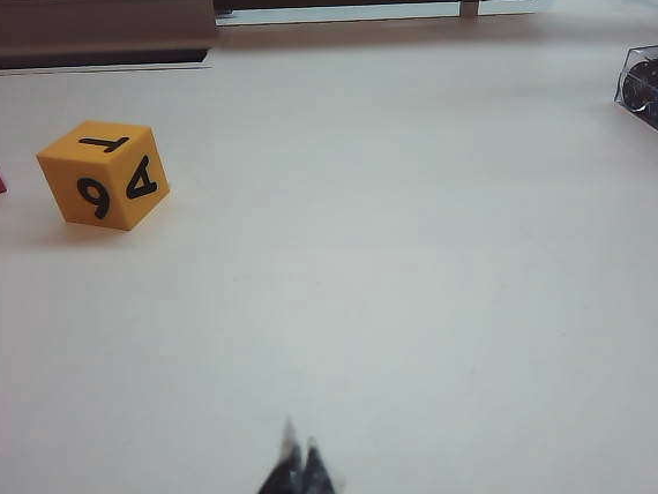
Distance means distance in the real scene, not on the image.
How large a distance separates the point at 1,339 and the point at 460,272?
247 millimetres

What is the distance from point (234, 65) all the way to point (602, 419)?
51.0cm

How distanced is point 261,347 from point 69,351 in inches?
3.80

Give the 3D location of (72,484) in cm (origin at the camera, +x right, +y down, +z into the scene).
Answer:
(-10.2, 9.4, 21.3)

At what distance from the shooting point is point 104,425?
23.4cm

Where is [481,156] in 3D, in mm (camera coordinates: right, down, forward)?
(118, -70, 400)

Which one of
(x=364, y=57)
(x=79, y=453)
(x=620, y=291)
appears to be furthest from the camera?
(x=364, y=57)

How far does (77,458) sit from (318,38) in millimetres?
556

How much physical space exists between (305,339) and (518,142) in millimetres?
256

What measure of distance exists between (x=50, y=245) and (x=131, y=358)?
0.126 meters

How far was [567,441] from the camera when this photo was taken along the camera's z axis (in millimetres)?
212

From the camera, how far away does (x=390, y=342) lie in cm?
26.0

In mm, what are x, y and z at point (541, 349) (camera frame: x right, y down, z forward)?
(103, 49, 250)

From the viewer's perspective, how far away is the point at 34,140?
46.6cm

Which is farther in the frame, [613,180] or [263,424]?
[613,180]

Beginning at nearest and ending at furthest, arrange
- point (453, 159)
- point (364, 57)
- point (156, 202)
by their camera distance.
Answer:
point (156, 202)
point (453, 159)
point (364, 57)

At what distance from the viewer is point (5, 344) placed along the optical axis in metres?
0.276

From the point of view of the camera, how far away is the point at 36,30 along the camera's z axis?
67.2 cm

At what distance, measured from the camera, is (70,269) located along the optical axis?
1.056 ft

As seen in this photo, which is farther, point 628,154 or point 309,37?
point 309,37

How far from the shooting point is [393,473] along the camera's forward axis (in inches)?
8.13

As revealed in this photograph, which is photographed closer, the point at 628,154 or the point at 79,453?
the point at 79,453

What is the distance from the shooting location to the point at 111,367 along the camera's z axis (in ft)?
0.852
